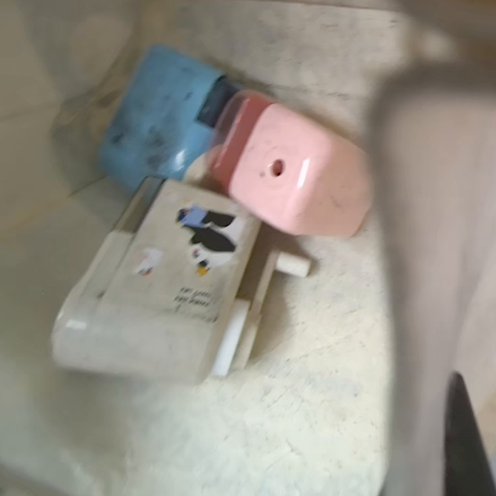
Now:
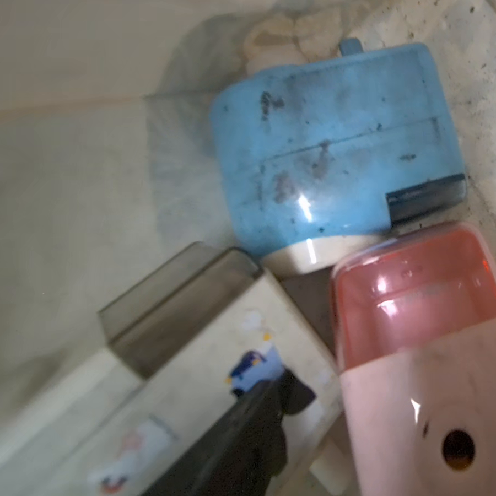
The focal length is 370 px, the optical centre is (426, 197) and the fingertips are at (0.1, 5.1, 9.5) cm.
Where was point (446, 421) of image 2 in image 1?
[269, 161]
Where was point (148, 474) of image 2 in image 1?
[160, 266]
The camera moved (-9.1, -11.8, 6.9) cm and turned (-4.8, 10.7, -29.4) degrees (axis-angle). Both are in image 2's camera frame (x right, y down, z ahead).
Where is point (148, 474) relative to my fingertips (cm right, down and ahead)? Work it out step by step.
In image 1: (160, 266)
Lens distortion: small
Without the rotation = (160, 266) rotated by (4.8, -10.7, 29.4) degrees = (47, 61)
Shift in y = 61 - 474 = -413 px
Pixels from centre = 61 - 197 = -136 px
Depth = (focal length * move down - pixels from centre * move ahead) / shift = (370 * (-11.8) - (-136) * 6.9) / (-413) = (-4366 - (-938.4)) / (-413) = -3427.6 / (-413) = 8.3 cm
Right of the camera ~ -6.3 cm
Down from the camera ~ 5.8 cm
Offset = (right, down, depth) - fingertips = (-6.3, 5.8, 8.3) - (0.1, 5.1, 9.5) = (-6.4, 0.7, -1.2) cm
Would closing now pinch that exact spot? no
